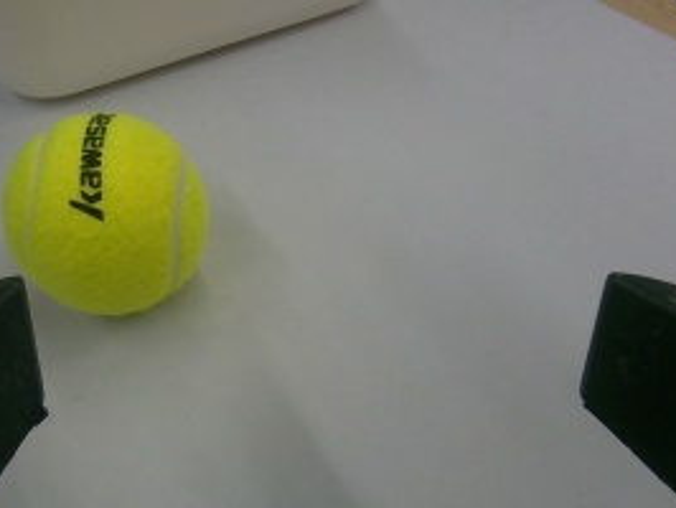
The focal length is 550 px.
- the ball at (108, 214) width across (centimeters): 6
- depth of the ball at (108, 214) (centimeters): 16
